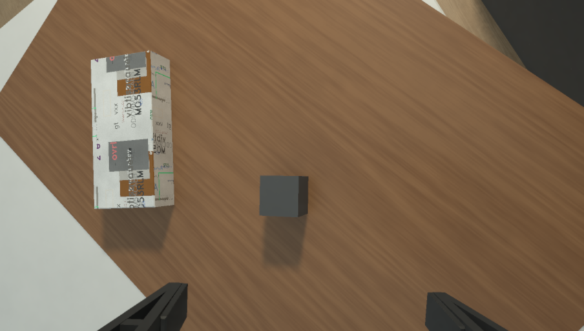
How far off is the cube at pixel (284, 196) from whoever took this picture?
13.3 inches
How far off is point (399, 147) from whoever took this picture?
13.6 inches
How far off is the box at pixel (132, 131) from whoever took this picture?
15.1 inches
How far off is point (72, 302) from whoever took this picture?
17.4 inches
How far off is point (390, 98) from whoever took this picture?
13.8 inches
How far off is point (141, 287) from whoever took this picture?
16.4 inches
